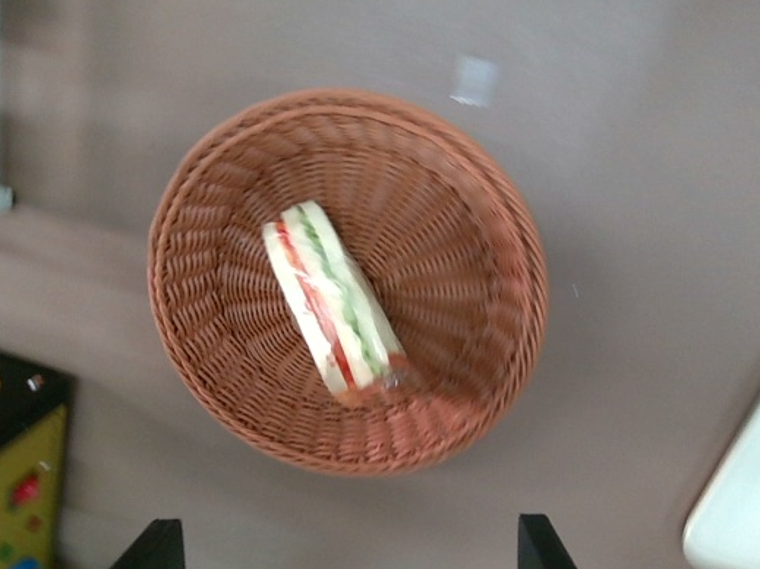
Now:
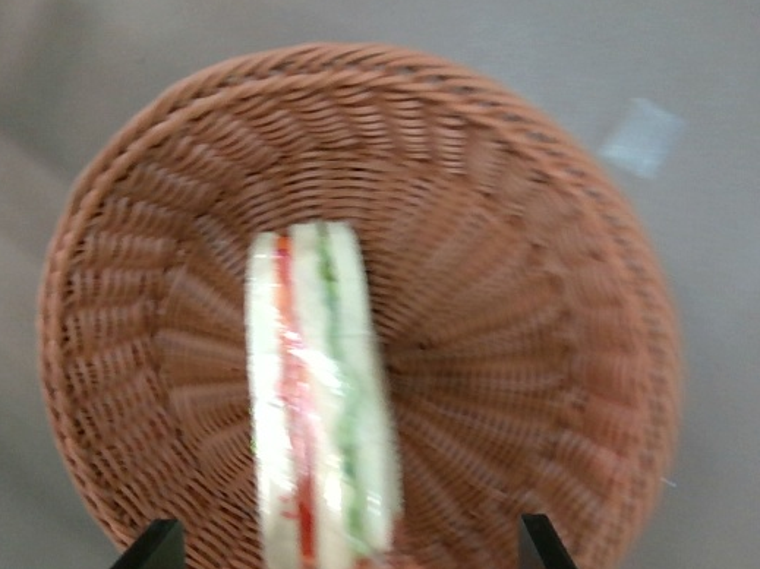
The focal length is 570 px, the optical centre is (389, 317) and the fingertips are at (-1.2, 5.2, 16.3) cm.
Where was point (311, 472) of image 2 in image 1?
[336, 339]
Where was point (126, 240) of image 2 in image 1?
[188, 258]
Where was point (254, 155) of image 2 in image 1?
[244, 179]
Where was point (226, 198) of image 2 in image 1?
[236, 211]
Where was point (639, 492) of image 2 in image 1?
[537, 297]
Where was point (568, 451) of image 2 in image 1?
[498, 290]
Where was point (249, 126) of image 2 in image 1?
[235, 163]
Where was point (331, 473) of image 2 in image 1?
[346, 336]
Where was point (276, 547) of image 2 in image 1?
[331, 381]
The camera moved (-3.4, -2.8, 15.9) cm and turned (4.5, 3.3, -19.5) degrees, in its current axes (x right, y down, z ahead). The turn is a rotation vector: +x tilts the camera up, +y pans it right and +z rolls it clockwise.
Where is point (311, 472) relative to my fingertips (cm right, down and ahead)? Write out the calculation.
In image 1: (336, 339)
Lens distortion: small
With the camera's turn undone = (336, 339) rotated by (-4.5, -3.3, 19.5) degrees = (291, 359)
Parallax in y = 359 - 472 = -113 px
Pixels from centre = 359 - 317 = 42 px
Depth = (focal length * move down - pixels from centre * move ahead) / parallax = (570 * (-2.8) - 42 * 15.9) / (-113) = (-1596 - 667.8) / (-113) = -2263.8 / (-113) = 20.0 cm
Right of the camera = (x - centre x) * depth / focal length = (311 - 389) * 20.0 / 570 = -2.7 cm
Down from the camera = (y - centre y) * depth / focal length = (472 - 317) * 20.0 / 570 = 5.4 cm
From the fingertips = (right, down, depth) - fingertips = (-2.7, 5.4, 20.0) - (-1.2, 5.2, 16.3) = (-1.5, 0.2, 3.7) cm
Would the fingertips close on that exact spot? no
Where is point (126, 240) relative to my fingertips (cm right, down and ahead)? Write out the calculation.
In image 1: (188, 258)
Lens distortion: small
With the camera's turn undone = (188, 258) rotated by (-4.5, -3.3, 19.5) degrees = (177, 231)
Parallax in x = 177 - 126 = 51 px
Pixels from centre = 177 - 389 = -212 px
Depth = (focal length * move right - pixels from centre * move ahead) / parallax = (570 * (-3.4) - (-212) * 15.9) / 51 = (-1938 - (-3370.8)) / 51 = 1432.8 / 51 = 28.1 cm
Right of the camera = (x - centre x) * depth / focal length = (126 - 389) * 28.1 / 570 = -13.0 cm
Down from the camera = (y - centre y) * depth / focal length = (240 - 317) * 28.1 / 570 = -3.8 cm
From the fingertips = (right, down, depth) - fingertips = (-13.0, -3.8, 28.1) - (-1.2, 5.2, 16.3) = (-11.8, -9.0, 11.8) cm
Would the fingertips close on that exact spot? no
